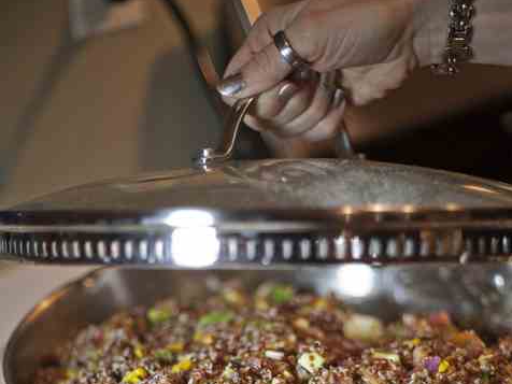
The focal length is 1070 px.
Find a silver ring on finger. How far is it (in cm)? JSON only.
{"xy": [288, 52], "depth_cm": 53.5}
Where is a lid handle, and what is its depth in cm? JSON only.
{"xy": [237, 123], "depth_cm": 53.3}
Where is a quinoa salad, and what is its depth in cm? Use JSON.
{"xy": [290, 378], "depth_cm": 53.8}
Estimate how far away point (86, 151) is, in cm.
73.8
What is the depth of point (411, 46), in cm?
60.4
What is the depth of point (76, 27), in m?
0.71
